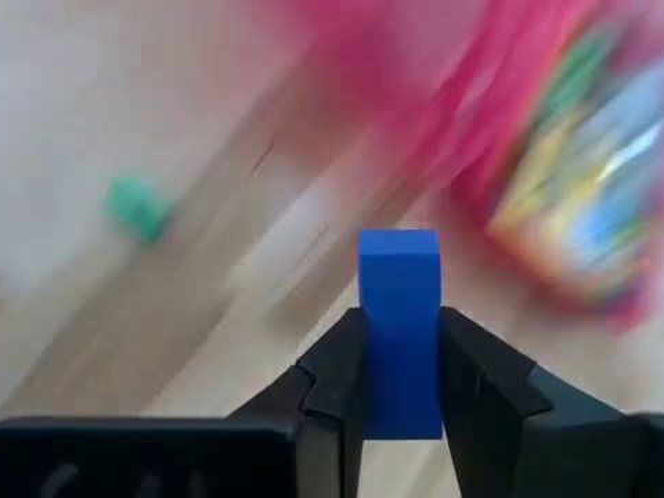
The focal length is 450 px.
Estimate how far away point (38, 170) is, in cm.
15.8
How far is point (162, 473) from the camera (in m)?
0.035
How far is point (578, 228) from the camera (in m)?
0.282
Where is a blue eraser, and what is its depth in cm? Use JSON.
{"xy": [400, 278], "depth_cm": 9.7}
